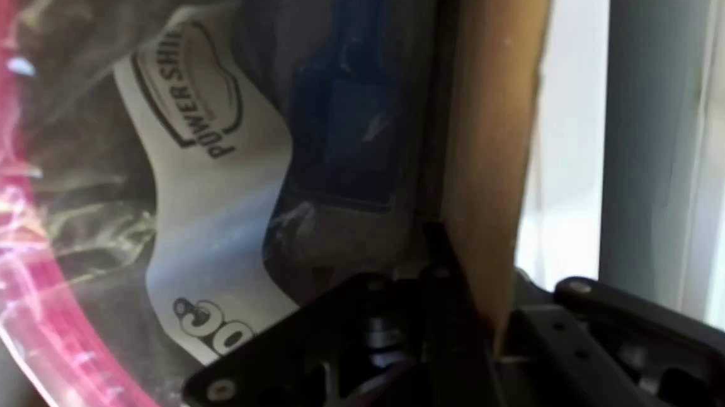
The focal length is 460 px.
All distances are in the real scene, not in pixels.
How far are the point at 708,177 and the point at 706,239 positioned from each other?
0.141ft

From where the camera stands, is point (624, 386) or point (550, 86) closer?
point (624, 386)

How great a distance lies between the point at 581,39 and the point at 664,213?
0.15 meters

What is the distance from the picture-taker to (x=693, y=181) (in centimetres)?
30.0

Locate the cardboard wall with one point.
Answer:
(495, 133)

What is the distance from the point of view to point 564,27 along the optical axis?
25.6cm

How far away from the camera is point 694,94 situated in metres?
0.28

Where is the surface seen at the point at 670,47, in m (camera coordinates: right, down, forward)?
(0.186, -0.094, 0.281)

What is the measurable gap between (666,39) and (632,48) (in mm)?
18

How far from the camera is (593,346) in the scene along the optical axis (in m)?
0.09

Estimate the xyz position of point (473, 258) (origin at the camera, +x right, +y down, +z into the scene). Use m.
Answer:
(0.030, 0.015, 0.126)

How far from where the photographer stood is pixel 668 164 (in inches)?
12.23

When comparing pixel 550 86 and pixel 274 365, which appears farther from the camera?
pixel 550 86

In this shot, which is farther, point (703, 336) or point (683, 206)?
point (683, 206)

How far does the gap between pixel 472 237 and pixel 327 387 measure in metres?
0.06

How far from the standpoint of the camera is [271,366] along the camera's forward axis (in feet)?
0.30

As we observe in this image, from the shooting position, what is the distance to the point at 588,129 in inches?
10.98

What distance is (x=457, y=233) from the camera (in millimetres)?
148
